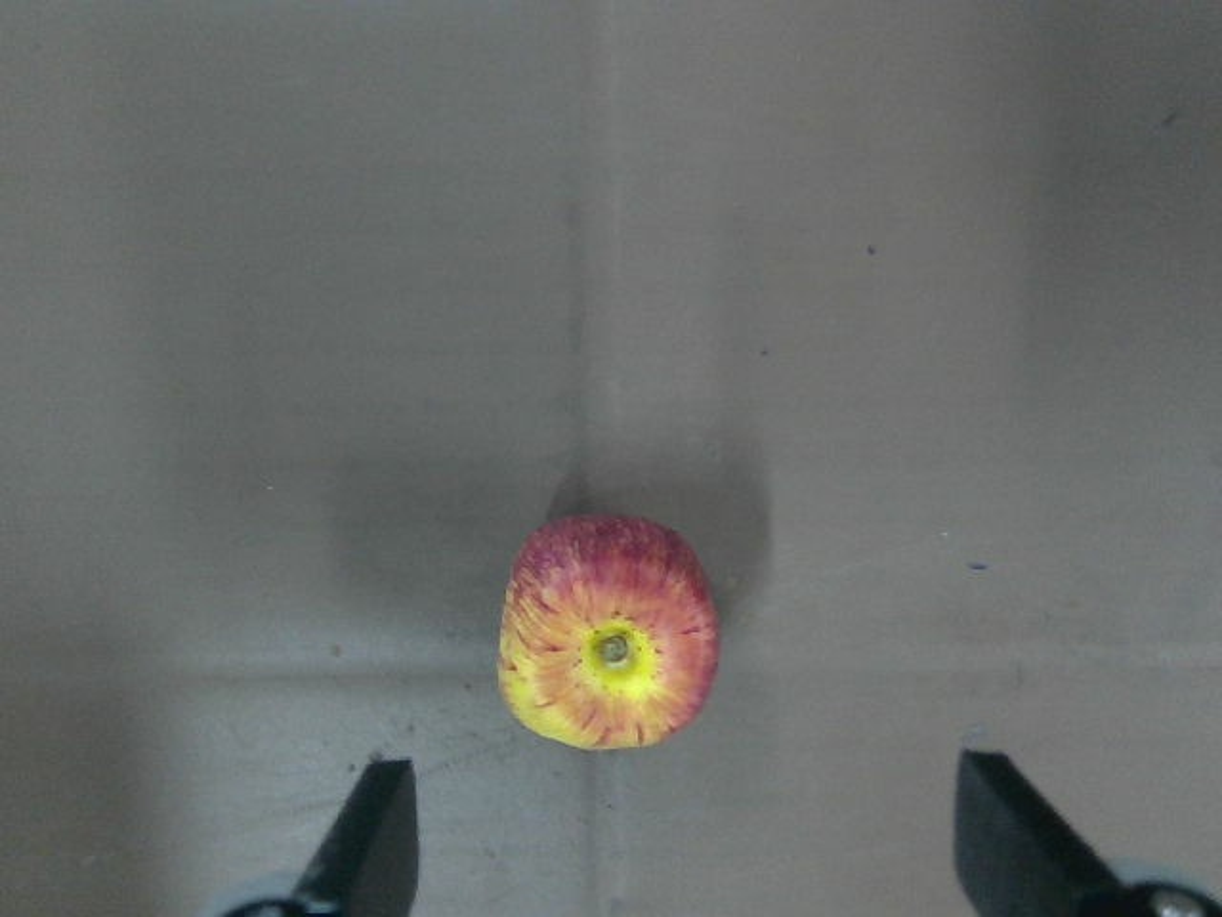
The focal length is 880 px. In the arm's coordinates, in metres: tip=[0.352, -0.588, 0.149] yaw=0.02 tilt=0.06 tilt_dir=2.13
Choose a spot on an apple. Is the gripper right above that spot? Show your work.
Apple: pixel (608, 633)
Where the gripper would land: (670, 658)
Offset right in the image ≈ -0.017 m
Offset up in the image ≈ 0.007 m
Image right, in the arm's axes = (cos(yaw), sin(yaw)) = (cos(0.02), sin(0.02)) = (1.000, 0.020)
Image up, in the arm's axes = (-sin(yaw), cos(yaw)) = (-0.020, 1.000)
Move = offset right · image right + offset up · image up = -0.017 · (1.000, 0.020) + 0.007 · (-0.020, 1.000) = (-0.017, 0.007) m
Target = tip + move = (0.352, -0.588) + (-0.017, 0.007) = (0.335, -0.581) m
Distance to move = √((-0.017)² + 0.007²) = 0.018 m
Lined up (within 0.02 m)? 0.018 < 0.02, so yes
